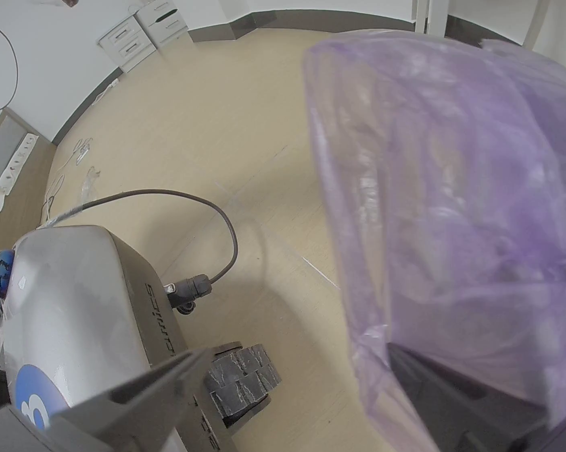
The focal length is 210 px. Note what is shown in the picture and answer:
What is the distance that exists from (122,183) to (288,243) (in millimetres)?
573

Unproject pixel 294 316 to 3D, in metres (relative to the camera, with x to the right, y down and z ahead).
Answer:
(0.015, 0.124, 0.271)

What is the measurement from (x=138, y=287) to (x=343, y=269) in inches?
9.56

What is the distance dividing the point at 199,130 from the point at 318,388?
2.036 ft

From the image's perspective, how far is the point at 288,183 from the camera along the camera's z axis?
1.201 feet

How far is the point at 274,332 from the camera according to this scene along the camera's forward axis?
269 millimetres

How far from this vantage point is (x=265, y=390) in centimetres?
16.4

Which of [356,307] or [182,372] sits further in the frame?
[356,307]

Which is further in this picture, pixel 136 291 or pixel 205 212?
pixel 205 212

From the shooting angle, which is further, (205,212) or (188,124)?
(188,124)

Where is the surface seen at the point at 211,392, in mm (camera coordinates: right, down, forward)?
(-64, 140, 141)

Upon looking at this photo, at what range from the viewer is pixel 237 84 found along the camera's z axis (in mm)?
585

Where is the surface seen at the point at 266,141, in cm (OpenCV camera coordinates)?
(-3.7, -17.8, 42.8)

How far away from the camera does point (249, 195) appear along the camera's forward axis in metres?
0.38

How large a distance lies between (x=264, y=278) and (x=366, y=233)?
167mm

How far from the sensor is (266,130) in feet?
1.46

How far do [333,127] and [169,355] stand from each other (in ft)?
1.45

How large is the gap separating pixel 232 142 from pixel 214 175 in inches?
3.66

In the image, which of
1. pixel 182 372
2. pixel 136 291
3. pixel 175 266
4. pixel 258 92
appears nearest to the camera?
pixel 182 372

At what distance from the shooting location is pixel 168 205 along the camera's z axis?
43.5 centimetres

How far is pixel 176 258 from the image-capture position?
1.206 feet

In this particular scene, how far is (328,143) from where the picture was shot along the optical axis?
15.25 inches

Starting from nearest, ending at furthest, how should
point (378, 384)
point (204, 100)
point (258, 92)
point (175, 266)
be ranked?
point (378, 384), point (175, 266), point (258, 92), point (204, 100)
